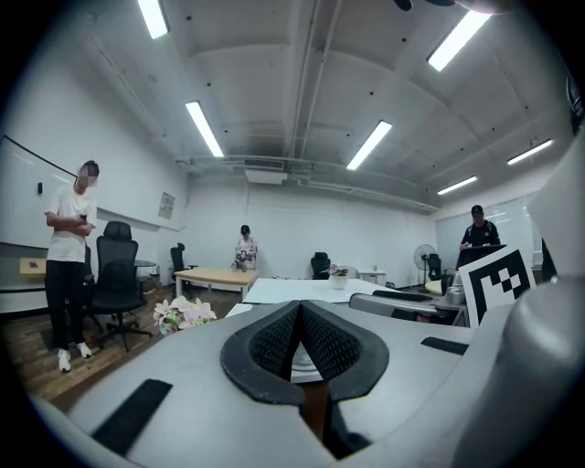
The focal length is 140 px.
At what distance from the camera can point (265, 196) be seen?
3525mm

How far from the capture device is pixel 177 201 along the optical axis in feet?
9.69

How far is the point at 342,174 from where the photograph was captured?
11.998ft

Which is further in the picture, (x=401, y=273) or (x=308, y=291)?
(x=401, y=273)

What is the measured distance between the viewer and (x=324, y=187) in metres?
3.30

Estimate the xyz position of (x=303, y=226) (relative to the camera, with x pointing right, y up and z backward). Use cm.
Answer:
(19.2, 18.1, -351.2)

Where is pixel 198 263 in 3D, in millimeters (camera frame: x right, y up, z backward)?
(-2537, -800, -3166)

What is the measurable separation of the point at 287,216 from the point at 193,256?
274.3 centimetres

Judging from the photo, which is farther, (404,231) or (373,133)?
(404,231)

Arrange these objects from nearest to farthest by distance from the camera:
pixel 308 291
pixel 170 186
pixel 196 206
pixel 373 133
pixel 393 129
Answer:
pixel 308 291 < pixel 373 133 < pixel 393 129 < pixel 170 186 < pixel 196 206

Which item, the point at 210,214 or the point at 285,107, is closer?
the point at 285,107

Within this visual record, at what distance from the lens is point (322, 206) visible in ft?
11.89

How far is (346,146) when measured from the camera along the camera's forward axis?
2.87 meters

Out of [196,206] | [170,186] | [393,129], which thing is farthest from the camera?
[196,206]

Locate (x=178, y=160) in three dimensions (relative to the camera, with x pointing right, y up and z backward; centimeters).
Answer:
(-286.2, 179.1, -256.3)

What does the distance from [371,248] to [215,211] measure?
438.4cm

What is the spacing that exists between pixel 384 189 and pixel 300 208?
2.76m

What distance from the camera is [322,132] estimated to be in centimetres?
252.6

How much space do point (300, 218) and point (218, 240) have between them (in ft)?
7.21

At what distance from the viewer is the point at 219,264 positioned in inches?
126.62

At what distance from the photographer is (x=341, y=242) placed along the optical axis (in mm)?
3541

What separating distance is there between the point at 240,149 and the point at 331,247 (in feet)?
10.87

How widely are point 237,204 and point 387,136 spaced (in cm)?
395.0
